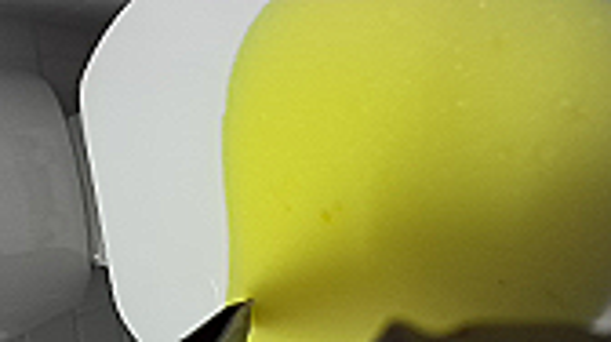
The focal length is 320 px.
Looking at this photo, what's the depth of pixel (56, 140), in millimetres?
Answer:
405
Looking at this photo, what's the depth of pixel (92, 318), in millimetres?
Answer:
622
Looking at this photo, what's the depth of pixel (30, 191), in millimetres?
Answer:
378
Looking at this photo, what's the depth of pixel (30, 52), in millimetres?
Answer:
497
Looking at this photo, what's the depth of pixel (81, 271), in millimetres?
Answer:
441
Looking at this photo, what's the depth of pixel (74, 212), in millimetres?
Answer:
419
